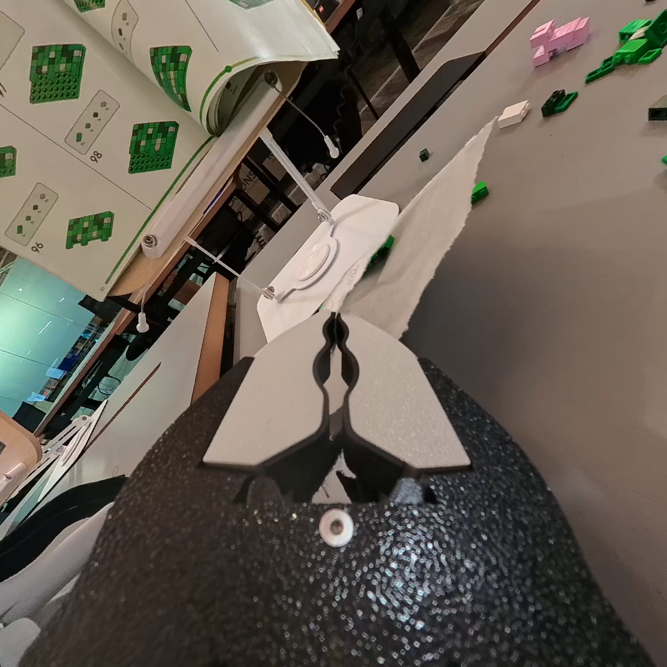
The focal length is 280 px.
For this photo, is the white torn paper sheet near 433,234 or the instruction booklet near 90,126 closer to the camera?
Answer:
the white torn paper sheet
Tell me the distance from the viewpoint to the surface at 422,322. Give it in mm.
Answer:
213 millimeters
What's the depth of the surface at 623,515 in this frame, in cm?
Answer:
10.4 centimeters
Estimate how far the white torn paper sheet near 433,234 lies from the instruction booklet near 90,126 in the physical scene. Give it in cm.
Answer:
30.7 centimeters
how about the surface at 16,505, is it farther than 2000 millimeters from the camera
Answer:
no
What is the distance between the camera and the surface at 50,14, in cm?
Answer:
22.1 centimeters
